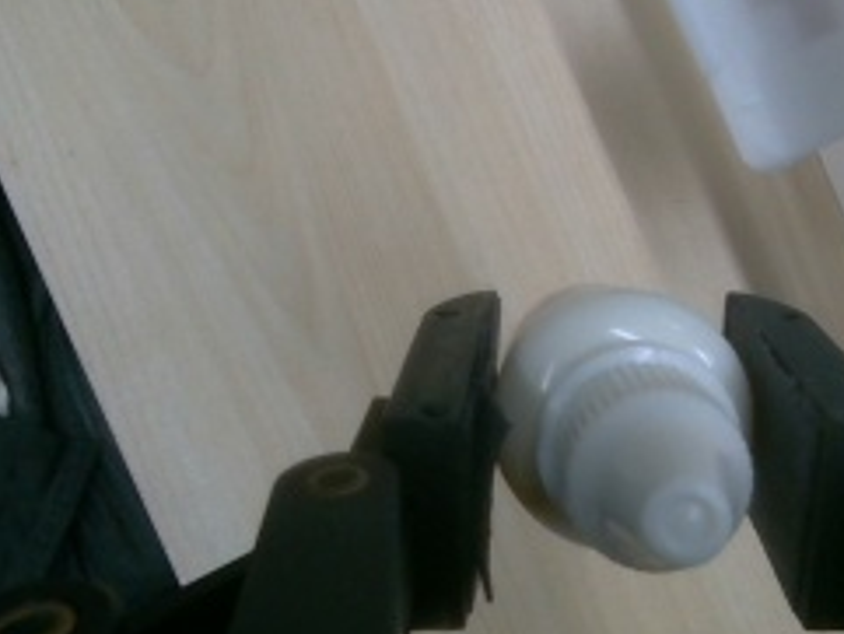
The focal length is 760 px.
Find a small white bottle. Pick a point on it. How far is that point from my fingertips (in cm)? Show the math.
Where the fingertips would meet: at (598, 345), depth ≈ 11.2 cm
Small white bottle: at (625, 394), depth ≈ 7.8 cm
Ahead = object depth − fingertip depth = 7.8 − 11.2 = -3.4 cm
Right of the fingertips ≈ 0.0 cm
Down from the fingertips ≈ 0.3 cm
Distance = √(ahead² + right² + down²) = √((-3.4)² + 0.0² + 0.3²) = 3.4 cm
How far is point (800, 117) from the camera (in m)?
0.156
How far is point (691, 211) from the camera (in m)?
0.219
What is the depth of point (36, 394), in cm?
30.0
